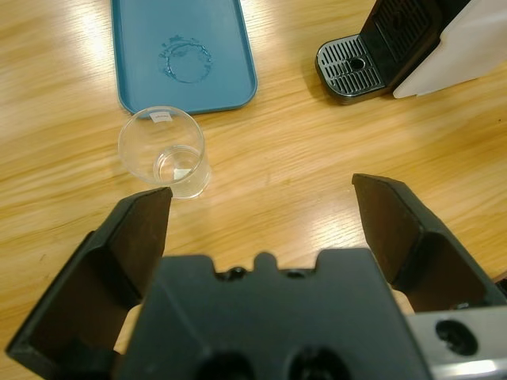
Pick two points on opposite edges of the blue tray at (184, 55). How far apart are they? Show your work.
Physical span ≈ 17.2 cm
Opposite edges: (115, 56), (251, 56)
Apparent span = 251 - 115 = 136 px
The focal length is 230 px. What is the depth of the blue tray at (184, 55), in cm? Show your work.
Depth = focal length * physical span / apparent span = 230 * 17.2 / 136 = 29.1 cm
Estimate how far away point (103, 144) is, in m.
0.280
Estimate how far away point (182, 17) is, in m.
0.318
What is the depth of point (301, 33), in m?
0.334
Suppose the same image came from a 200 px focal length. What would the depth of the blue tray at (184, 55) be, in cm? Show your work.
Depth = focal length * physical span / apparent span = 200 * 17.2 / 136 = 25.3 cm
